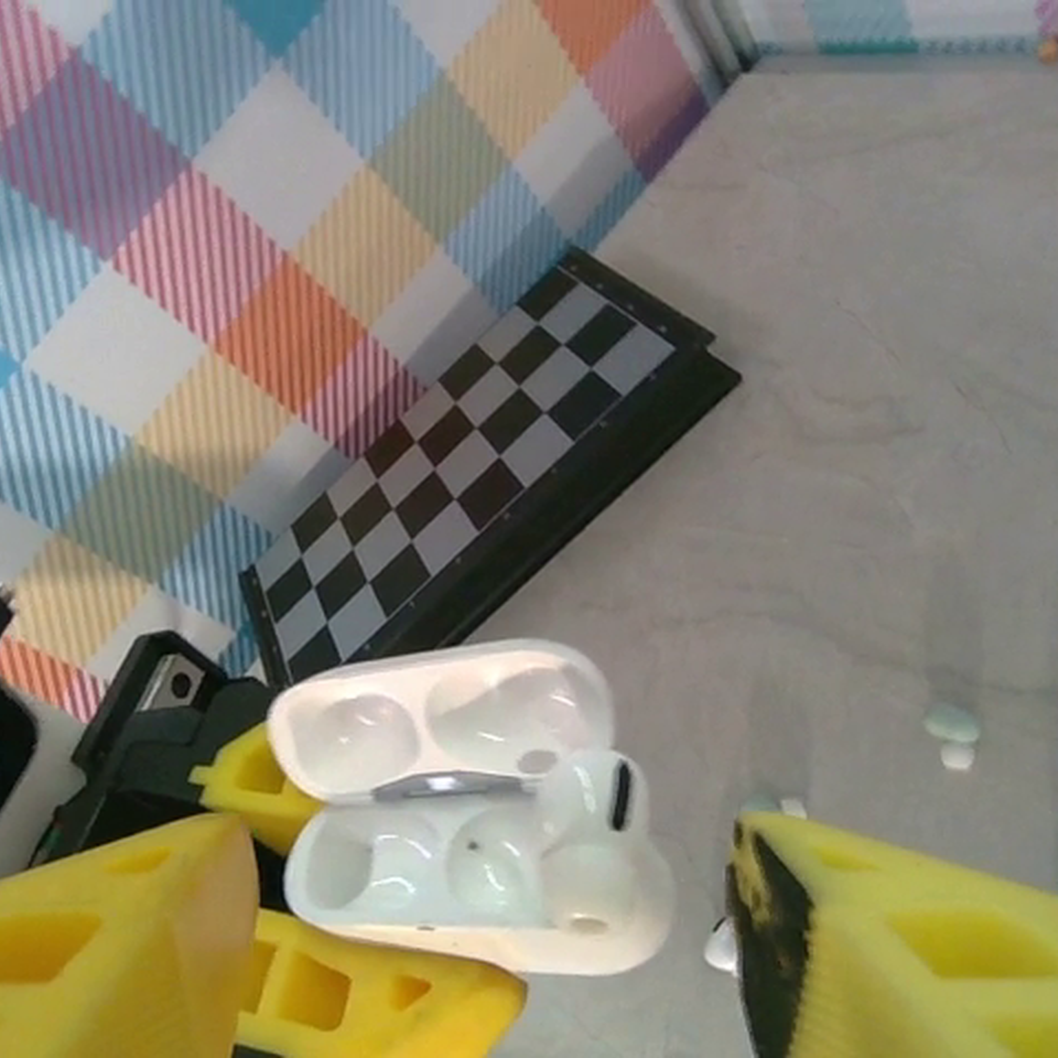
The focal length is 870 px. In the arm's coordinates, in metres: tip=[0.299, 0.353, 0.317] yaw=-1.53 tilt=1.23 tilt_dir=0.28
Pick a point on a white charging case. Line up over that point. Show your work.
White charging case: at (426, 750)
Where the gripper would land: (621, 926)
Offset right in the image ≈ -0.024 m
Offset up in the image ≈ 0.026 m
Image right, in the arm's axes = (cos(yaw), sin(yaw)) = (cos(-1.53), sin(-1.53)) = (0.041, -0.999)
Image up, in the arm's axes = (-sin(yaw), cos(yaw)) = (0.999, 0.041)
Move = offset right × image right + offset up × image up = -0.024 × (0.041, -0.999) + 0.026 × (0.999, 0.041) = (0.025, 0.025) m
Target = tip + move = (0.299, 0.353) + (0.025, 0.025) = (0.324, 0.378) m
Length of the move = √(0.025² + 0.025²) = 0.035 m
Already lined up (within 0.02 m)? 0.035 ≥ 0.02, so no
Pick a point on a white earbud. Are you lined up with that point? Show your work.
White earbud: at (591, 799)
Where the gripper would land: (621, 926)
Offset right in the image ≈ 0.000 m
Offset up in the image ≈ 0.016 m
Image right, in the arm's axes = (cos(yaw), sin(yaw)) = (cos(-1.53), sin(-1.53)) = (0.041, -0.999)
Image up, in the arm's axes = (-sin(yaw), cos(yaw)) = (0.999, 0.041)
Move = offset right × image right + offset up × image up = 0.000 × (0.041, -0.999) + 0.016 × (0.999, 0.041) = (0.016, 0.001) m
Target = tip + move = (0.299, 0.353) + (0.016, 0.001) = (0.315, 0.354) m
Length of the move = √(0.016² + 0.001²) = 0.016 m
Lined up (within 0.02 m)? 0.016 < 0.02, so yes
